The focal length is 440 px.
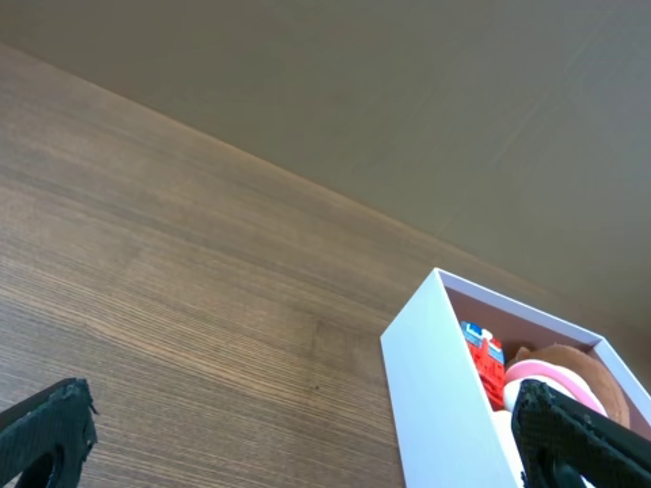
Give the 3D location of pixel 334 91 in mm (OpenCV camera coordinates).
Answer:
(11, -195, 563)

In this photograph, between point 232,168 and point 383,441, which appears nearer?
point 383,441

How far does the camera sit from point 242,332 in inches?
13.41

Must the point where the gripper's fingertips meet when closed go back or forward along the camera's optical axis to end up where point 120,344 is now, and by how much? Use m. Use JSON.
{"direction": "forward", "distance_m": 0.186}

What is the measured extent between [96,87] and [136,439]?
48.9cm

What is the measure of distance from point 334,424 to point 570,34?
507 millimetres

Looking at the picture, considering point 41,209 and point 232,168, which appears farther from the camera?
point 232,168

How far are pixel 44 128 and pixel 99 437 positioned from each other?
345 mm

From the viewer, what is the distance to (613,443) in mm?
68

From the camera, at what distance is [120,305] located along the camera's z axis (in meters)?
0.306

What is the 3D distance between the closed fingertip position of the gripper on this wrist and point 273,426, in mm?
214

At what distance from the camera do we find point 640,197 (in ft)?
2.066

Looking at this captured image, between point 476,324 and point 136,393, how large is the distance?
0.288 metres

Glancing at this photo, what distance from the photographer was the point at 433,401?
0.308 metres

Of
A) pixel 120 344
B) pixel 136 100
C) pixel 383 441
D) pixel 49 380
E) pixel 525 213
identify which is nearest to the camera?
pixel 49 380

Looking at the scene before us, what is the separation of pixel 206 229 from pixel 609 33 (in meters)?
0.506

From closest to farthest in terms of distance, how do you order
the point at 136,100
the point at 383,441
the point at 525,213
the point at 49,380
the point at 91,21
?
the point at 49,380
the point at 383,441
the point at 91,21
the point at 136,100
the point at 525,213

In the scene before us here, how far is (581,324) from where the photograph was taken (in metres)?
0.674

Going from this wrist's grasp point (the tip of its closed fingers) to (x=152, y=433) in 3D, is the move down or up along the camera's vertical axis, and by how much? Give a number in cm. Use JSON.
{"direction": "down", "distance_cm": 7.4}

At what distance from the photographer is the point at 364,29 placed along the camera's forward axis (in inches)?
20.55

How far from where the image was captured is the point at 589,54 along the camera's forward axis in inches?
20.89

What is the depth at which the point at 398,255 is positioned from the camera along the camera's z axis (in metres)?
0.572

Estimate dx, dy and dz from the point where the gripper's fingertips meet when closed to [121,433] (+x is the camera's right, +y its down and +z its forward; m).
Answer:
(-0.108, 0.071, 0.143)

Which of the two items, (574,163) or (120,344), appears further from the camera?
(574,163)

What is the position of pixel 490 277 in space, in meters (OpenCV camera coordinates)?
(0.240, 0.049, 0.654)

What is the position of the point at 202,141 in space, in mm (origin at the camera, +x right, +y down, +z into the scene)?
(-163, -136, 577)
